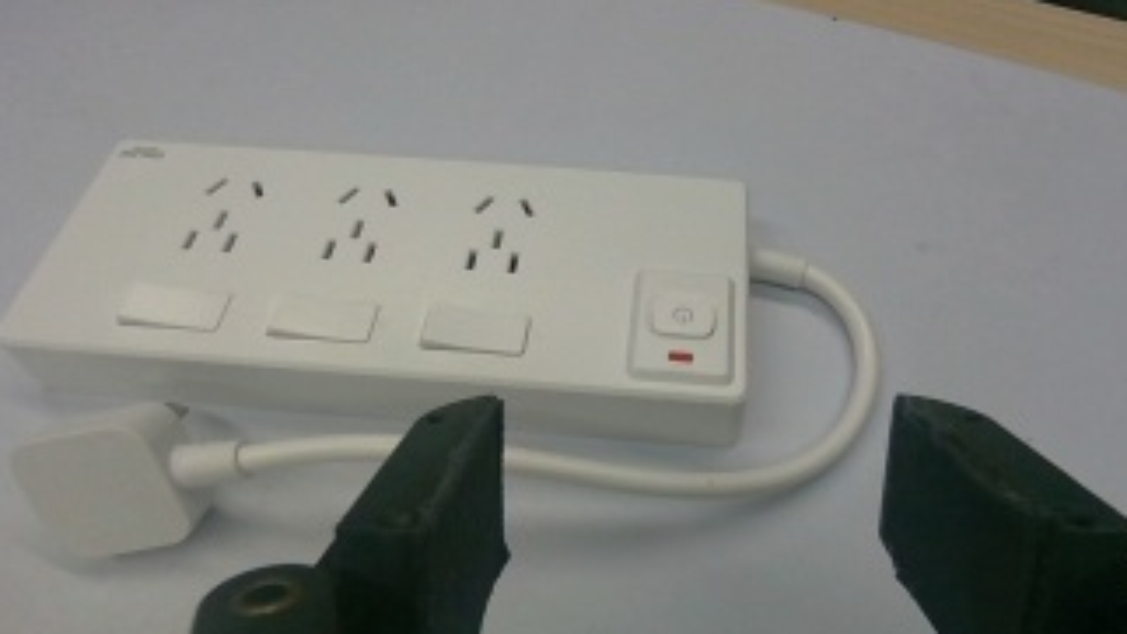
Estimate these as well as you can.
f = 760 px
Camera distance of the plug near column 110, row 502 (inches)? Roughly is fine.
7 in or so.
real length of the power strip (inches)? Roughly is fine.
It's about 8 in long.
